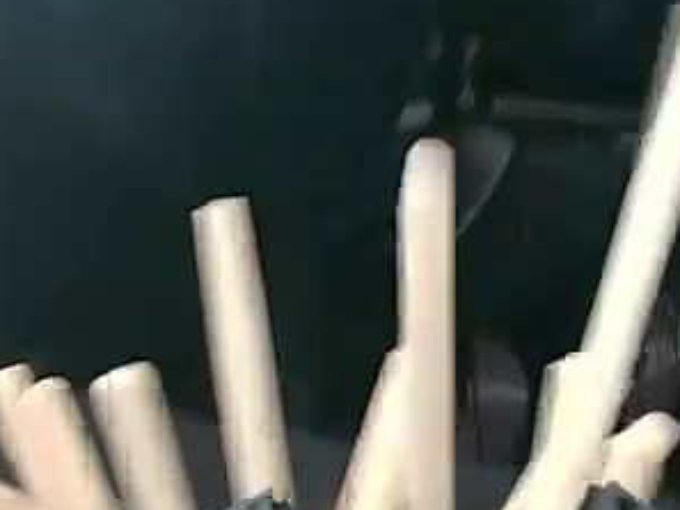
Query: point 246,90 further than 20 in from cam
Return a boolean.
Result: true
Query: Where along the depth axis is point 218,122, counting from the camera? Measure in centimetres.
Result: It's roughly 61.7 cm from the lens.
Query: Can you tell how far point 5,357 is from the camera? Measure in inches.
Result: About 29.8 in.
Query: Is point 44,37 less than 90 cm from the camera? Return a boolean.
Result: true
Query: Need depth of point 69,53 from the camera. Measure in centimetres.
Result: 60.7 cm.
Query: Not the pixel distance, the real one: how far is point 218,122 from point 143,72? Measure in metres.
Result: About 0.050 m, straight-line.
